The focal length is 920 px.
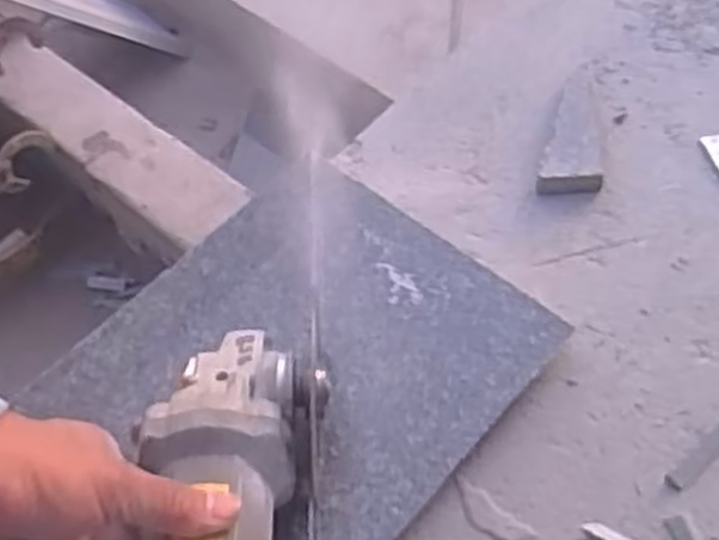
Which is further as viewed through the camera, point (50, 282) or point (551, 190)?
point (50, 282)

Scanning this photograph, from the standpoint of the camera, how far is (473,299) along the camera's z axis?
55.4cm

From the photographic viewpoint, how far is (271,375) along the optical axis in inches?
18.83

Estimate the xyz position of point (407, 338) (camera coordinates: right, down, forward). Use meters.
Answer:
(0.029, 0.040, 0.542)

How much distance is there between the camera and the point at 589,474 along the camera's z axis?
509 millimetres

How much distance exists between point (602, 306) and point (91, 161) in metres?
0.988

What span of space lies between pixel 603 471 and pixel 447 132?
266 millimetres

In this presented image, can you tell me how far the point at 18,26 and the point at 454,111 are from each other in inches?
35.94

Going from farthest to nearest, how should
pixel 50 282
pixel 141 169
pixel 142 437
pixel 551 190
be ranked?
1. pixel 50 282
2. pixel 141 169
3. pixel 551 190
4. pixel 142 437

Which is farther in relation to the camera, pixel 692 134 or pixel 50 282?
pixel 50 282

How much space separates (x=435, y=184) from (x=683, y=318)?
0.617ft

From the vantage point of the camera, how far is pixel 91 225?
1.516 metres

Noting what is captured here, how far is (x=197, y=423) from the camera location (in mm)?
432

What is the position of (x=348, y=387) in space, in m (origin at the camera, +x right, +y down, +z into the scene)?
(-0.006, 0.067, 0.528)

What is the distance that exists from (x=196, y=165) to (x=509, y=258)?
0.833m

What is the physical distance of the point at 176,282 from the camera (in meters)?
0.581

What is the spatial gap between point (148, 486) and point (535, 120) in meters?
0.388

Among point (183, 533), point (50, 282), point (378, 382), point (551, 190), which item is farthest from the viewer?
point (50, 282)

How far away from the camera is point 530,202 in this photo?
0.612 m

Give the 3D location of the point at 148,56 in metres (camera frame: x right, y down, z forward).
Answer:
(-0.409, -0.416, 1.809)

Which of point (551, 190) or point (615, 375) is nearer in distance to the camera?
point (615, 375)

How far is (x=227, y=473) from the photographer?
0.427 meters

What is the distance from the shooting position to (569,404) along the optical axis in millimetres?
533
